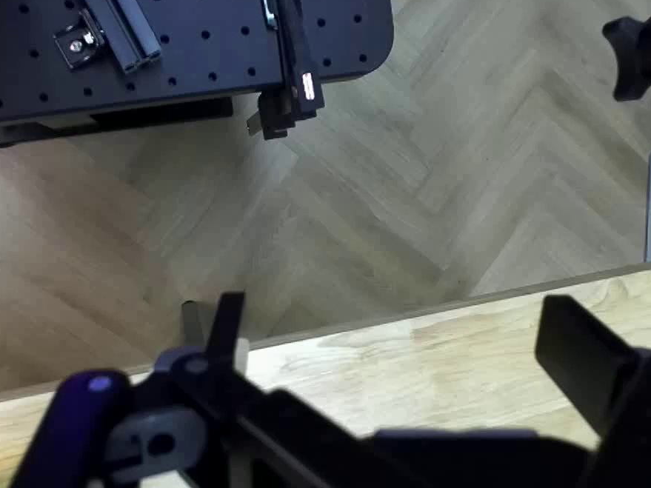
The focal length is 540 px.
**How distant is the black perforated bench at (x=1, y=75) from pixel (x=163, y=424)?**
15.9 inches

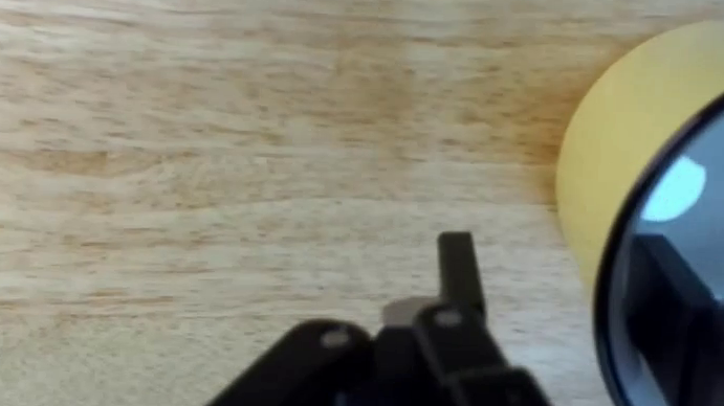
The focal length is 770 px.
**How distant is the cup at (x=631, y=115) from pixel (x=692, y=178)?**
2.6 inches

